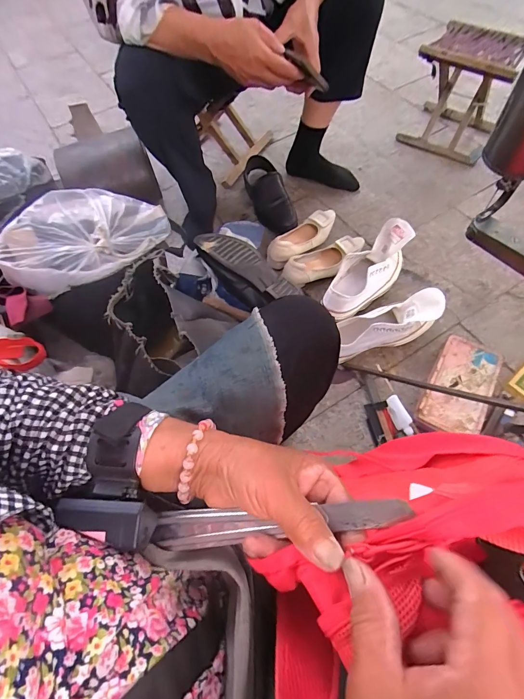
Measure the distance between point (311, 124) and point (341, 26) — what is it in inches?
10.08

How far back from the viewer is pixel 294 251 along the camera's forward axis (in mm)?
902

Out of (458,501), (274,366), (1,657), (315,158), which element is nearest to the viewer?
(1,657)

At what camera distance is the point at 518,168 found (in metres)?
0.294

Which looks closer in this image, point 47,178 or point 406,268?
point 47,178

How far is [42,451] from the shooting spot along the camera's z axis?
251mm

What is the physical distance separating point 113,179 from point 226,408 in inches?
33.20

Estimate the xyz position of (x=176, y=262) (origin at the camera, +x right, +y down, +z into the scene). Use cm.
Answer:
(-22.9, -23.3, 94.6)

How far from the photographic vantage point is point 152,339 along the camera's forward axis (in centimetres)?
68.8

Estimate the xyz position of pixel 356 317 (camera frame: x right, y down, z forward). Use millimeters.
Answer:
(207, -69, 775)

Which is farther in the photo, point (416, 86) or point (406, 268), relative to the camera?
point (416, 86)

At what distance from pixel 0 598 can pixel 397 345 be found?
2.546ft

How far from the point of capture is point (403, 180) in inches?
41.95

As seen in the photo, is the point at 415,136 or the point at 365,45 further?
the point at 415,136

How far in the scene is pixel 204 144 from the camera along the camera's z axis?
122.2 centimetres

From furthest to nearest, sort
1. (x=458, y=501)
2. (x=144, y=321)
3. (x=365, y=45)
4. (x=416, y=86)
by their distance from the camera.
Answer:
1. (x=416, y=86)
2. (x=365, y=45)
3. (x=144, y=321)
4. (x=458, y=501)

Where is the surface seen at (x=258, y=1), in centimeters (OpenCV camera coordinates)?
(-0.7, -66.6, 67.7)

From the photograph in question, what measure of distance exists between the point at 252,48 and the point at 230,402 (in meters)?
0.553

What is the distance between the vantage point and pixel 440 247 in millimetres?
931

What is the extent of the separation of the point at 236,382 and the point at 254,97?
3.947 ft

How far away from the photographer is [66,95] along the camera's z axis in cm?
138.3

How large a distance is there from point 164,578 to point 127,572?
0.027m

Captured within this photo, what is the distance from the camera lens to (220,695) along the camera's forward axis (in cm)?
24.1
